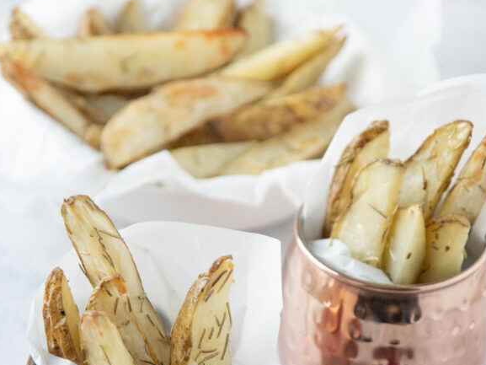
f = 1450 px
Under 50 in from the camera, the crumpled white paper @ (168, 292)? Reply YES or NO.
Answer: YES
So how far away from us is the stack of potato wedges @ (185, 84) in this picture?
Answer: roughly 28.0 in
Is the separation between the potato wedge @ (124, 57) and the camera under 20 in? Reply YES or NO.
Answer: NO
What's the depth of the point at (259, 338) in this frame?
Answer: roughly 20.6 in
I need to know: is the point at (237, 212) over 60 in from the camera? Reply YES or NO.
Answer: NO
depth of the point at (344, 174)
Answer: roughly 23.0 in
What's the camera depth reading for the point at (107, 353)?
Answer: roughly 18.9 in
